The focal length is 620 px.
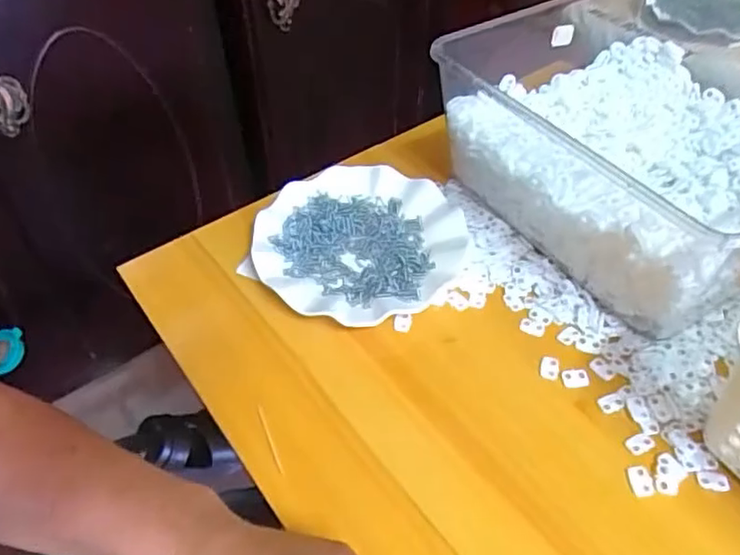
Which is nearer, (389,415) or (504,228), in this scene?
(389,415)

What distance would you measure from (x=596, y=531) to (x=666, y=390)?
12.1cm

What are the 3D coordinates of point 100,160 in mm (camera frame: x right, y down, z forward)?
(-364, -159, 821)

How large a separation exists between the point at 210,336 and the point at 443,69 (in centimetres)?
29.7

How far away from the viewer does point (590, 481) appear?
1.364 ft

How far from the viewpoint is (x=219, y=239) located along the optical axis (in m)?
0.570

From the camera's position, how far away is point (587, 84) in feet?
2.060

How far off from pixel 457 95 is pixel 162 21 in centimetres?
42.9

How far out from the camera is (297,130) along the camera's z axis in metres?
1.143

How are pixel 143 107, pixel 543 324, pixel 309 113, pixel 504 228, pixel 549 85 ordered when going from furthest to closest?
pixel 309 113 > pixel 143 107 > pixel 549 85 > pixel 504 228 > pixel 543 324

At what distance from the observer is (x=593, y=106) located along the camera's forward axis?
2.003 ft

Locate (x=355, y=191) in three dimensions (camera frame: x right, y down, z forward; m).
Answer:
(-0.014, -0.084, 0.588)

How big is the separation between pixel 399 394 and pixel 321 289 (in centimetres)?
11.3

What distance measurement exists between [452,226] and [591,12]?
507 millimetres

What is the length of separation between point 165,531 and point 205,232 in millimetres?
318

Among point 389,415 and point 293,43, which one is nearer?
point 389,415

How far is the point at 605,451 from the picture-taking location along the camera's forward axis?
1.409 ft

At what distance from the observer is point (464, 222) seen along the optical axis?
54.5cm

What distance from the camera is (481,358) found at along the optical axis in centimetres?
48.5

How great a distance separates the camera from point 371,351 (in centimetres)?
49.1

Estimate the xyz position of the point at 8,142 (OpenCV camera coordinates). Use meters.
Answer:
(-0.424, -0.159, 0.709)

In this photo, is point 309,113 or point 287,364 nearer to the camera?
point 287,364

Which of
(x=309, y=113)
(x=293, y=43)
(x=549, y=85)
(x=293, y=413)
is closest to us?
(x=293, y=413)
